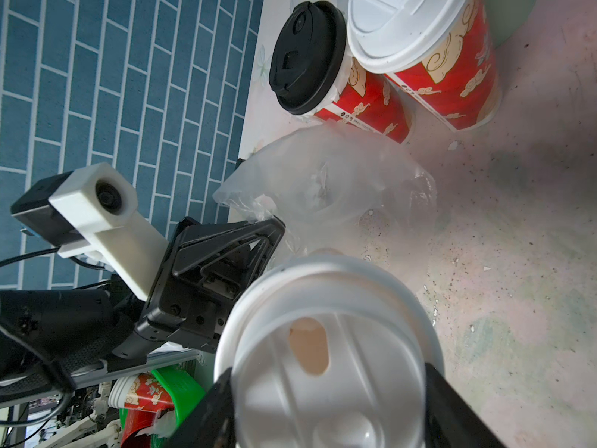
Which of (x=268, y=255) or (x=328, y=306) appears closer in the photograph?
(x=328, y=306)

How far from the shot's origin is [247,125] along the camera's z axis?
2.278 feet

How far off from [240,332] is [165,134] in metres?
0.69

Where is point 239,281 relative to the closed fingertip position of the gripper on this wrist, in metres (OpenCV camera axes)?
(-0.056, -0.010, 0.111)

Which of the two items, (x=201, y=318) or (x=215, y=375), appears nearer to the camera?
(x=215, y=375)

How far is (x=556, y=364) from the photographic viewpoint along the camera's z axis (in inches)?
7.89

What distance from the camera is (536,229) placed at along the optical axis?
221 millimetres

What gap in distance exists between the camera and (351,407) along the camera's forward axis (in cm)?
7.7

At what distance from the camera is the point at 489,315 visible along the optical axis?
0.24m

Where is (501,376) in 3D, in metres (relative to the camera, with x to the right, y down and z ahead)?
(0.206, 0.144, 0.230)

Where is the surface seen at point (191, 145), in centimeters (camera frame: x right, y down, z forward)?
(-27.6, -19.1, 70.1)

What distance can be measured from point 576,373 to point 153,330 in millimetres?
343

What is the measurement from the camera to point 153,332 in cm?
18.0

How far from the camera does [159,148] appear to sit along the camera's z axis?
65.6 cm

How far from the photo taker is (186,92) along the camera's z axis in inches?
26.50

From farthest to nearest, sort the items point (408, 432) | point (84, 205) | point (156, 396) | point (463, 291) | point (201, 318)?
1. point (156, 396)
2. point (463, 291)
3. point (201, 318)
4. point (84, 205)
5. point (408, 432)

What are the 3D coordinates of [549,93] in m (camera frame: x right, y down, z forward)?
(0.244, -0.119, 0.224)

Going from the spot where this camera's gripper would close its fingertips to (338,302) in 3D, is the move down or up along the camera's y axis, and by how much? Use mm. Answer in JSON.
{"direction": "up", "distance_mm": 30}

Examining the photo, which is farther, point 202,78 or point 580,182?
point 202,78

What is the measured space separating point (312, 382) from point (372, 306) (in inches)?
1.17

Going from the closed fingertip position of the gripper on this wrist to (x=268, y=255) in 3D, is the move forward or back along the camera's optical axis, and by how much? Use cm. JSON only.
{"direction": "forward", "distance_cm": 10.9}

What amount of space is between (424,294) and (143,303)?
0.29m

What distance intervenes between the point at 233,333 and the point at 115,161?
0.66m

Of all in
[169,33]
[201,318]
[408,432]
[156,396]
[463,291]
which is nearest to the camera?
[408,432]

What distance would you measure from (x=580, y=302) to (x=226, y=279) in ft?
0.99

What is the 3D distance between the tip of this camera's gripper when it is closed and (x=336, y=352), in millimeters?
20

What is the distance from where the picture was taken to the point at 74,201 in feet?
0.49
